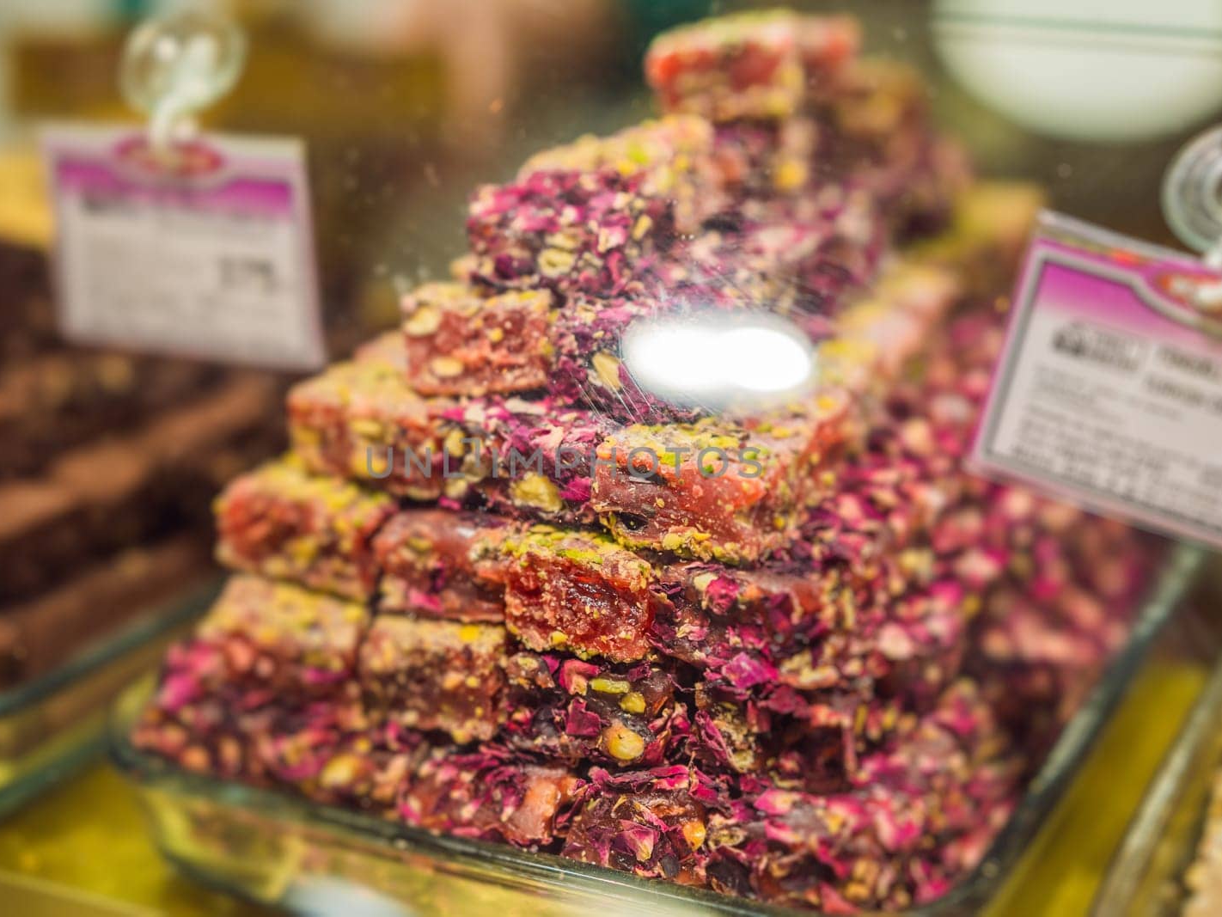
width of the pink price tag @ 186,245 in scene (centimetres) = 8
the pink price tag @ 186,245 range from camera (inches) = 18
